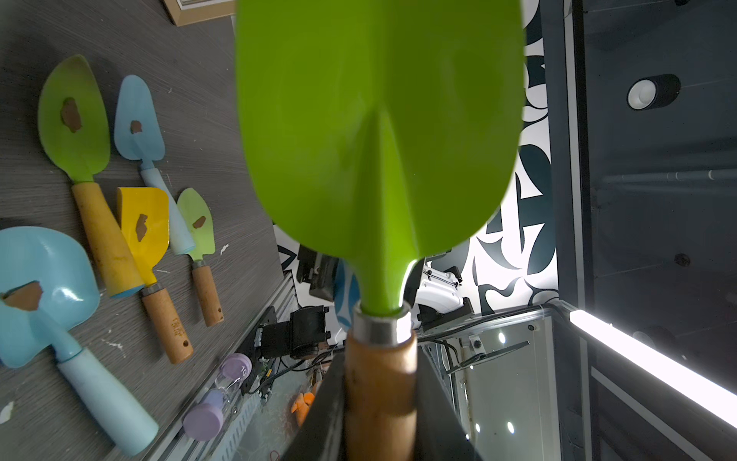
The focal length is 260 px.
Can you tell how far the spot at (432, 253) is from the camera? 7.5 cm.
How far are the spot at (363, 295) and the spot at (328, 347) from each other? 48.4 cm.
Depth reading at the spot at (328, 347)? 50.1 cm.
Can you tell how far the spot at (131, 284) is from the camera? 23.5 cm.
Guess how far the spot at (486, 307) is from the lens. 92.2 cm.
